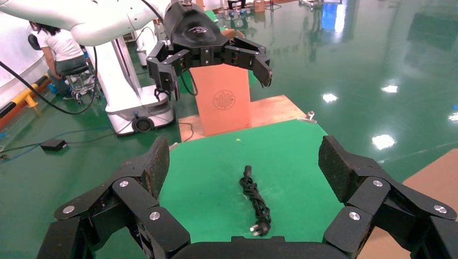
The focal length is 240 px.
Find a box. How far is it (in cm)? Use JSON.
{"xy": [221, 79], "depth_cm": 160.9}
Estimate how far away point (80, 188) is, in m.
1.801
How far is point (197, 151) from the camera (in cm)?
82.6
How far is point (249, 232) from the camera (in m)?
0.561
